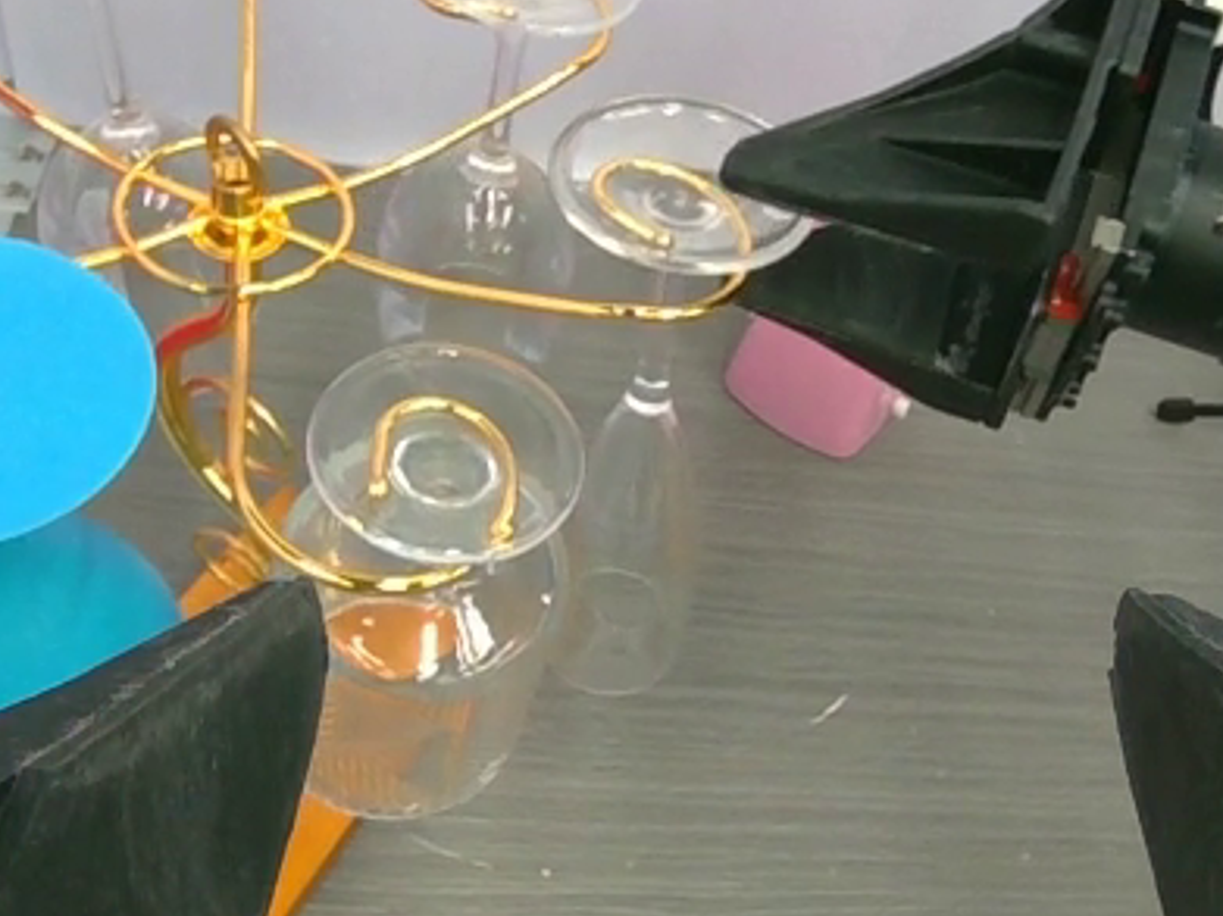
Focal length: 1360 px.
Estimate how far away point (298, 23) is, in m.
0.735
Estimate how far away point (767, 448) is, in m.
0.742
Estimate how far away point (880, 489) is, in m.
0.745
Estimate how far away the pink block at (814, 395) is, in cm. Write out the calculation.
True span ≈ 9.0 cm
Edge pixels: (733, 355), (881, 429)
Span in the image = √((881 − 733)² + (429 − 355)²) = 165 px
Depth = focal length × true span / span in the image = 1360 × 9.0 / 165 = 74.2 cm
